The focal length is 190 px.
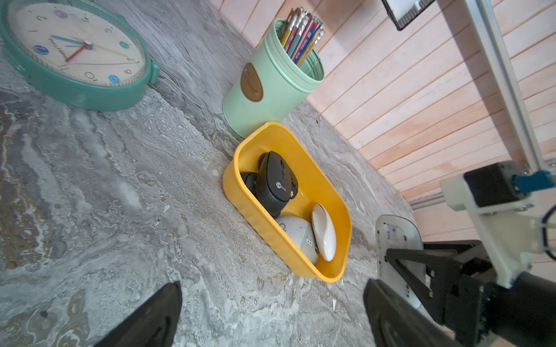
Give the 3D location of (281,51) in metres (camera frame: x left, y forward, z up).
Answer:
(-0.011, 0.250, 0.151)

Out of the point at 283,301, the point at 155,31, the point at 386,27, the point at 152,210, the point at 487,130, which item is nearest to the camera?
the point at 152,210

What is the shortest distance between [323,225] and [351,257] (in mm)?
167

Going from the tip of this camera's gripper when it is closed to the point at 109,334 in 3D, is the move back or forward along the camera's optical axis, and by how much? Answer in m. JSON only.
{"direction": "back", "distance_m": 0.032}

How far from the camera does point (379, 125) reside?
61.6cm

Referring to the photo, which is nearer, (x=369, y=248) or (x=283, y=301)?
(x=283, y=301)

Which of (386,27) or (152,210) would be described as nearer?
(152,210)

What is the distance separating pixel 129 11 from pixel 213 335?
18.12 inches

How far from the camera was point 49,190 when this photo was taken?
184mm

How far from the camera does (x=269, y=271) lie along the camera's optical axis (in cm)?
29.5

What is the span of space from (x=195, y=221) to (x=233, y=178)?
7.3 cm

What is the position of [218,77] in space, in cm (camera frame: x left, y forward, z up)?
(10.6, 38.2, 18.3)

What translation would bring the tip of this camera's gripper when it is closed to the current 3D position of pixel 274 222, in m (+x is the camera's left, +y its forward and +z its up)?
(-0.001, 0.156, -0.004)

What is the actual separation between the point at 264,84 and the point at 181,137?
14.2cm

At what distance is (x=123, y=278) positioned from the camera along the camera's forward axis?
193mm

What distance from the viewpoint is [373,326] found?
9.2 cm

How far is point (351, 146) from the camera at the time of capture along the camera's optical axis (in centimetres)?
65.9

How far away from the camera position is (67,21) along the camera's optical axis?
220 millimetres

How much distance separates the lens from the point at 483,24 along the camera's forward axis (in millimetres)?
388

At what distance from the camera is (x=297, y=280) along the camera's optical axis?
31.9cm

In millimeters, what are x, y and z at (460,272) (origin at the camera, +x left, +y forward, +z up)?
(-161, 166, -76)

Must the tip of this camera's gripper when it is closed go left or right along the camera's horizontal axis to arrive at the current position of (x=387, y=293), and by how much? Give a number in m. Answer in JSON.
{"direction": "right", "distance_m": 0.048}

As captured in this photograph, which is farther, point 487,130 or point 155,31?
point 487,130

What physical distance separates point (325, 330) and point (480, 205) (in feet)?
0.922

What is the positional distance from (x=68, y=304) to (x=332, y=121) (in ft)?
2.177

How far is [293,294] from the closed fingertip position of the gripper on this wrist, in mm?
245

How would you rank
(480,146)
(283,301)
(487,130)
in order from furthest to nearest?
1. (480,146)
2. (487,130)
3. (283,301)
